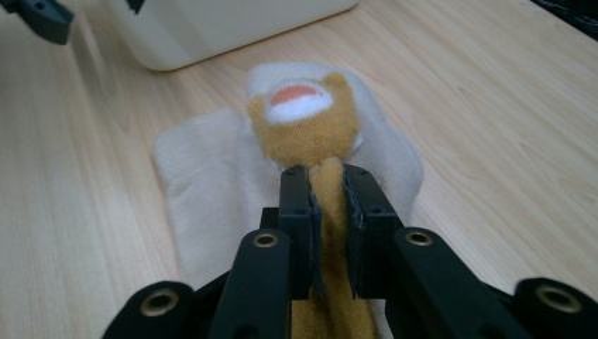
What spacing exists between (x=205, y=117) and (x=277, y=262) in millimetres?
235

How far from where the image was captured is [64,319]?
19.1 cm

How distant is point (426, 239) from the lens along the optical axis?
68 millimetres

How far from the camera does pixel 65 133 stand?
0.863 ft

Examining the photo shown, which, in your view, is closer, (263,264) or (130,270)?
(263,264)

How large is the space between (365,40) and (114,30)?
273 mm

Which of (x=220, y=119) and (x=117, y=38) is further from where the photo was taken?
(x=117, y=38)

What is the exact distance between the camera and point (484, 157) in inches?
10.17

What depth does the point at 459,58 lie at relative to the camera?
320 mm

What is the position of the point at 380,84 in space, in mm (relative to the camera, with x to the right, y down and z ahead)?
(80, -83, 299)

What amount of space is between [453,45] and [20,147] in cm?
42.4

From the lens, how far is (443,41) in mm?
333

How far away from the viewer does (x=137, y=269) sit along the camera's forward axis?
0.207 m

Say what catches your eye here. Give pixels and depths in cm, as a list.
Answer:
- tan strip (327, 185): 9.4 cm

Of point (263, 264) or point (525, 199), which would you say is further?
point (525, 199)

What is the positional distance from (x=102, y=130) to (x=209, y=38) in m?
0.129

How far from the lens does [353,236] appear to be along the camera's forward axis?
81 millimetres

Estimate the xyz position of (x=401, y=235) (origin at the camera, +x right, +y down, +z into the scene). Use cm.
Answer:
(2.3, 1.5, 6.9)
